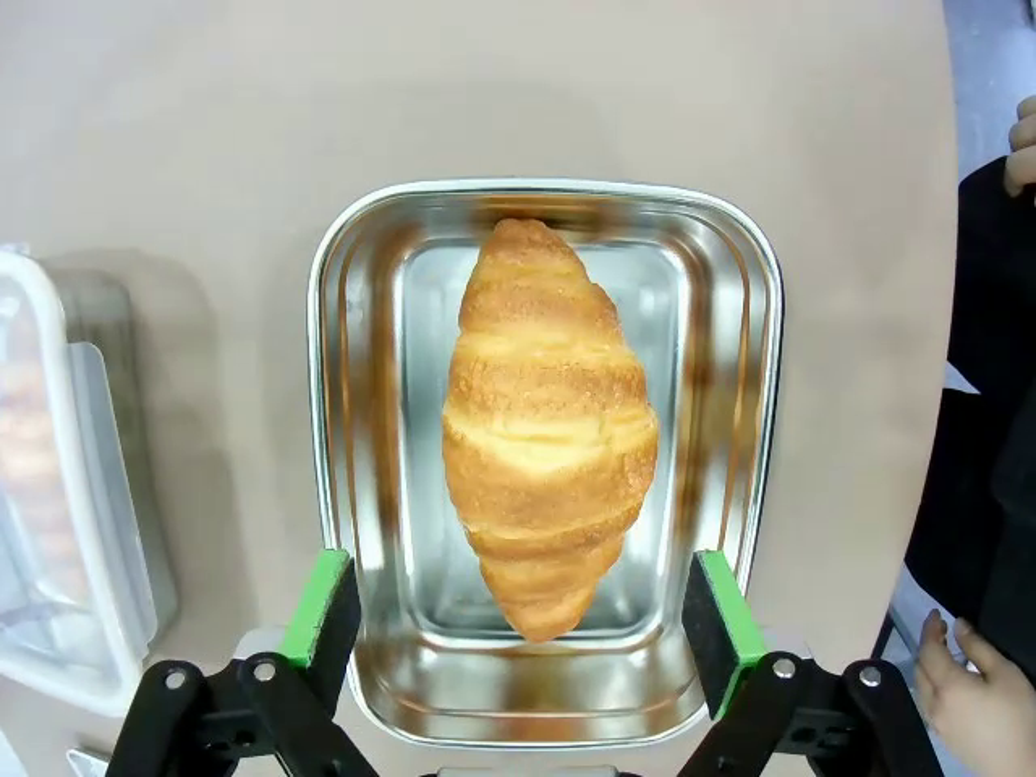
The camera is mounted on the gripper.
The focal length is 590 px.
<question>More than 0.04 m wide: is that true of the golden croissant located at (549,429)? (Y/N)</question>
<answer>Y</answer>
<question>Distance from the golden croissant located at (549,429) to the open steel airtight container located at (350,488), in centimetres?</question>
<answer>~6.3 cm</answer>
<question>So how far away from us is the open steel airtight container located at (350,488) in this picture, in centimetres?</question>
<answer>~17.1 cm</answer>
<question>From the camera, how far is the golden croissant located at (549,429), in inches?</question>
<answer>~6.3 in</answer>
